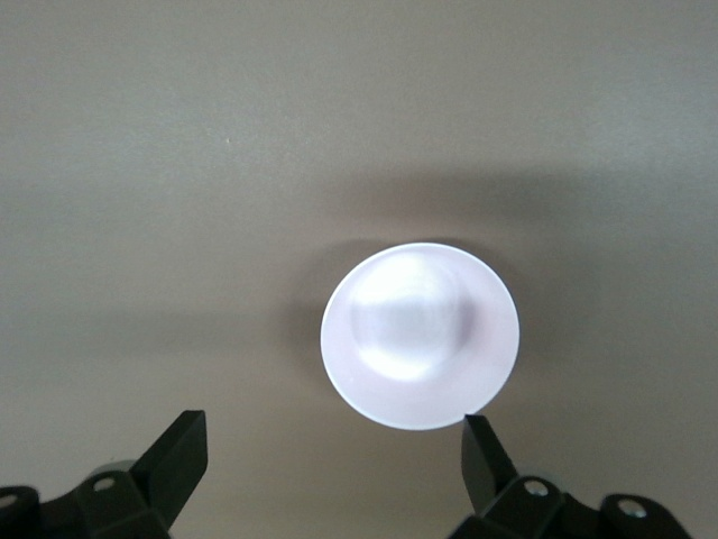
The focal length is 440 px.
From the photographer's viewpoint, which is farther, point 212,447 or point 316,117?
point 212,447

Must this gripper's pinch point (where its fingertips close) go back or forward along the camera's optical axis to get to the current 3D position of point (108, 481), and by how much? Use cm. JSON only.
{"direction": "back", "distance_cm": 5.9}

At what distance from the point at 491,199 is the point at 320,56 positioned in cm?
14.0

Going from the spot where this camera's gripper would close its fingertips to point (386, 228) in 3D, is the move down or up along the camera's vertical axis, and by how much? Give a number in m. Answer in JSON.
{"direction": "up", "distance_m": 0.092}

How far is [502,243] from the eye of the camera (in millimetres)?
289

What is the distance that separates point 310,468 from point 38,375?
208mm

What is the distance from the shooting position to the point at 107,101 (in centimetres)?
27.0

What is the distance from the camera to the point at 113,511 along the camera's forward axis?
94 mm

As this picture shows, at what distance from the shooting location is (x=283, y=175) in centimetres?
28.0

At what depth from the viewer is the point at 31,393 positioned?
314mm

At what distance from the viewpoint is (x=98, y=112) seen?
27.2 cm

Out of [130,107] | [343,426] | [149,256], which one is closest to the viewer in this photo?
[130,107]

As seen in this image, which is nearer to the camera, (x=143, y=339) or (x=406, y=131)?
(x=406, y=131)

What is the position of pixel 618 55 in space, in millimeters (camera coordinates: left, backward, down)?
(-156, -263, -133)

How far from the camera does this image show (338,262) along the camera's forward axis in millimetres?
292

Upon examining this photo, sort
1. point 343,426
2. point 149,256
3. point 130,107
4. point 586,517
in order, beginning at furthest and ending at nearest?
point 343,426, point 149,256, point 130,107, point 586,517

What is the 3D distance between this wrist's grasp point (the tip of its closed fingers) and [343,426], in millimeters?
161

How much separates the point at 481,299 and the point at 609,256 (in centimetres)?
9.3

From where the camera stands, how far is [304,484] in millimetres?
328

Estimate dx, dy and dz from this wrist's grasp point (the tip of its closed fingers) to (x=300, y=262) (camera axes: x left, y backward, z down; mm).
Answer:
(31, -128, -70)

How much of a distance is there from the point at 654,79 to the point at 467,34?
11.9 centimetres

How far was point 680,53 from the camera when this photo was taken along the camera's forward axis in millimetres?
262

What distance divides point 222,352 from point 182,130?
5.90 inches

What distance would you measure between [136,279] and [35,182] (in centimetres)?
8.8

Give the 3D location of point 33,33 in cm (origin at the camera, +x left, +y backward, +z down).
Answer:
(19.9, -26.2, -14.6)

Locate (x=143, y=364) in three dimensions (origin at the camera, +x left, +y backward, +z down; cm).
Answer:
(15.7, -30.8, 6.4)
